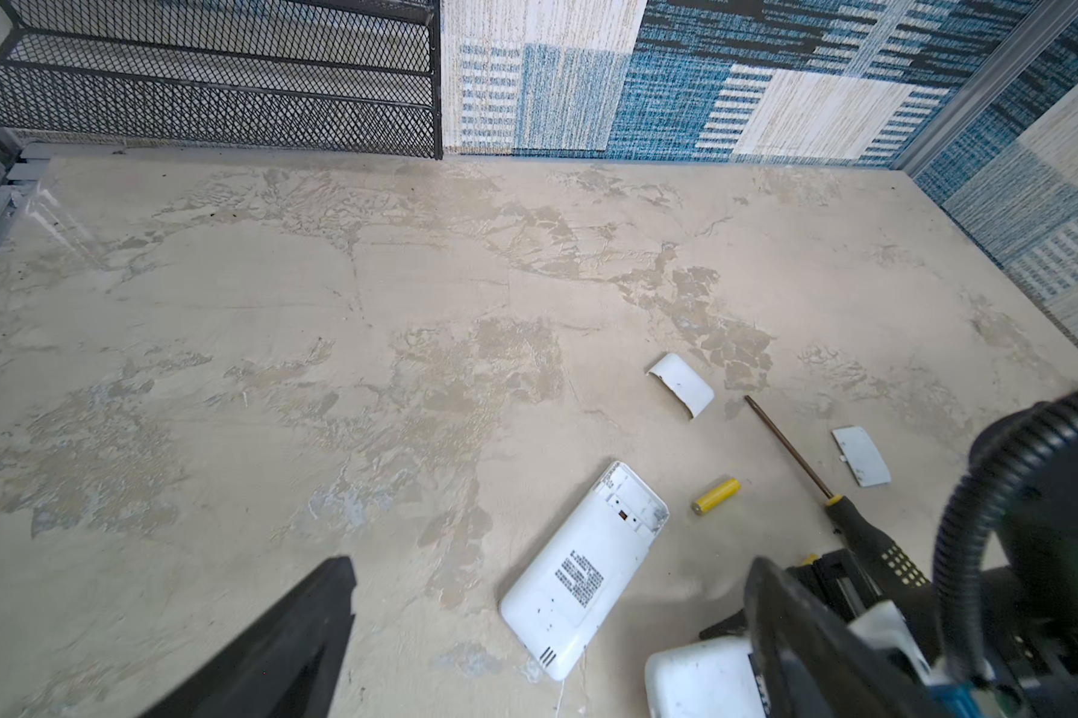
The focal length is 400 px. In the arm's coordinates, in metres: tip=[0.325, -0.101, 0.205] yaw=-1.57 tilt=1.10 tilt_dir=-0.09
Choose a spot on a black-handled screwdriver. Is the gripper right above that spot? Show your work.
Black-handled screwdriver: at (869, 531)
Going straight down, the gripper lands at: (487, 632)
Gap right in the image ~ 0.279 m
Gap up in the image ~ 0.057 m
Image right, in the arm's axes = (cos(yaw), sin(yaw)) = (cos(-1.57), sin(-1.57)) = (0.001, -1.000)
Image up, in the arm's axes = (-sin(yaw), cos(yaw)) = (1.000, 0.001)
Move = gap right * image right + gap up * image up = 0.279 * (0.001, -1.000) + 0.057 * (1.000, 0.001) = (0.057, -0.279) m
Target = tip + move = (0.325, -0.101) + (0.057, -0.279) = (0.382, -0.380) m
Distance to move = sqrt(0.057**2 + (-0.279)**2) = 0.285 m
Lined up (within 0.02 m)? 0.285 >= 0.02, so no
